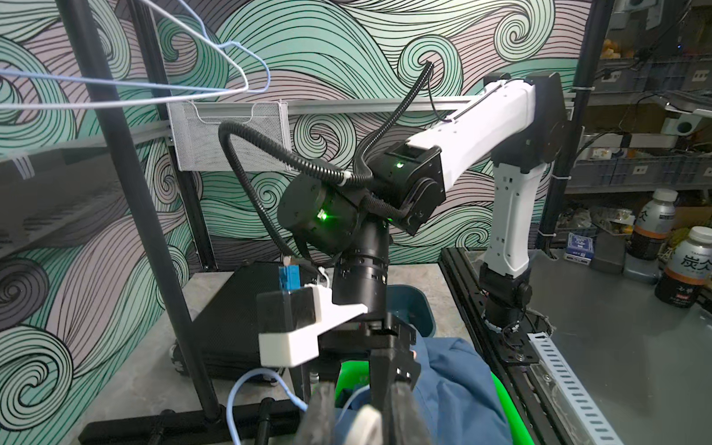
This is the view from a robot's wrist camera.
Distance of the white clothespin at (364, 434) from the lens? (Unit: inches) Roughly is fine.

Somewhere near 3 in.

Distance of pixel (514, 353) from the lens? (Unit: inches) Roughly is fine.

Somewhere near 22 in.

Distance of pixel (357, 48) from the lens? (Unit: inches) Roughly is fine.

Somewhere near 28 in.

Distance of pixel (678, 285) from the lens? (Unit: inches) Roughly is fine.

Somewhere near 25 in.

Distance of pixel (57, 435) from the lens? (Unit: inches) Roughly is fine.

Somewhere near 19 in.

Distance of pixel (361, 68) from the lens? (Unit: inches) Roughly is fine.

Somewhere near 29 in.

